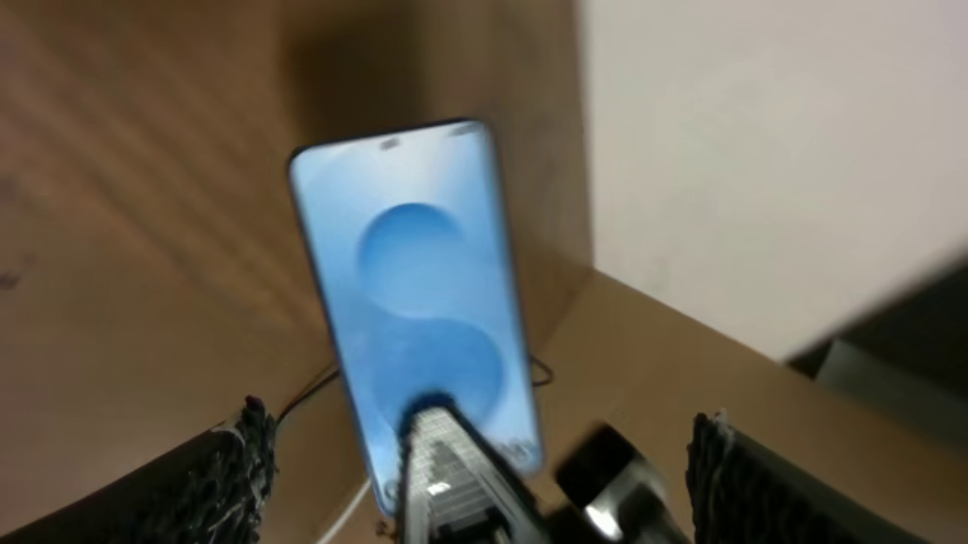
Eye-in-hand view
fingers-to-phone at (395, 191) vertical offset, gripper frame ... 20 millimeters up
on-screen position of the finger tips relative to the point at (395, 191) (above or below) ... below
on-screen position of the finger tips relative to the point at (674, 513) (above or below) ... above
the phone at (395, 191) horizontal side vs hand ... left
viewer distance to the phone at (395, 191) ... 181 millimeters
